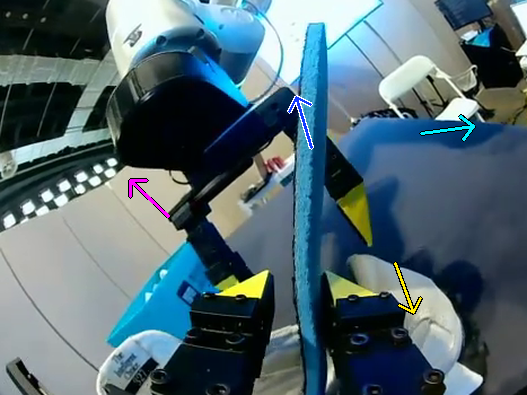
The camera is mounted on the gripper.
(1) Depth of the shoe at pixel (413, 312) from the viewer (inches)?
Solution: 3.2
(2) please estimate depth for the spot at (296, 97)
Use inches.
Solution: 5.3
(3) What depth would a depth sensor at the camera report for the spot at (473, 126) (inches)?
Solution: 10.1
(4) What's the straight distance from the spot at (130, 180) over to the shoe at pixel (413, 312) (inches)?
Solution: 110.5
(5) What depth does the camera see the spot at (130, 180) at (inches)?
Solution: 94.2
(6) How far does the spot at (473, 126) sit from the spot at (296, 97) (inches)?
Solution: 13.3
